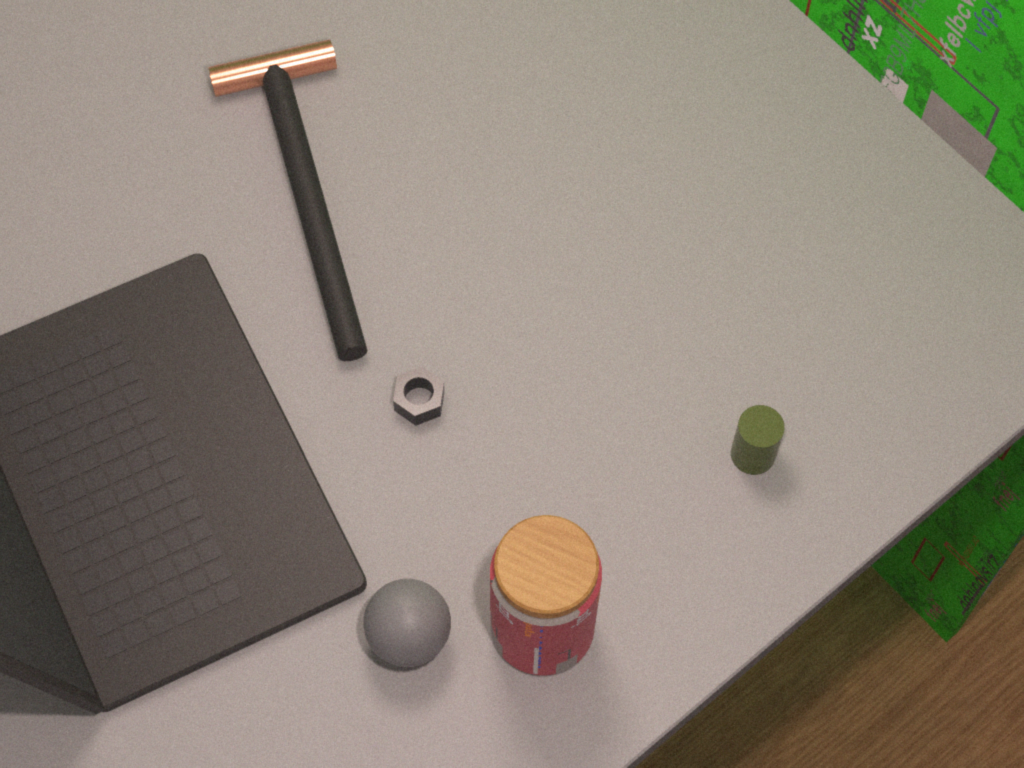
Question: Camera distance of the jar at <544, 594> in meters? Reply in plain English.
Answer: The camera sees the jar at <544, 594> at a depth of 1.4 m.

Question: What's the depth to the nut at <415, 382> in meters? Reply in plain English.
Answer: The nut at <415, 382> appears at a camera distance of 1.6 m.

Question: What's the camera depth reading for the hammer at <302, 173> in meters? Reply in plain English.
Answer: The range from the camera to the hammer at <302, 173> is 1.7 m.

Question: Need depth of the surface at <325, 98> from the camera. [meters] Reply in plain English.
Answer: The distance from the camera to the surface at <325, 98> is 1.7 m.

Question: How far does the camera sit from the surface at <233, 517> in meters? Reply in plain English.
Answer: The z-distance from the camera to the surface at <233, 517> is 1.5 m.

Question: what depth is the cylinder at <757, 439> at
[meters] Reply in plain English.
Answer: The depth of the cylinder at <757, 439> is 1.5 m.

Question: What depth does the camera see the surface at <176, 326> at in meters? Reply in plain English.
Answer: From the viewpoint of this photo, the surface at <176, 326> is 1.6 m away.

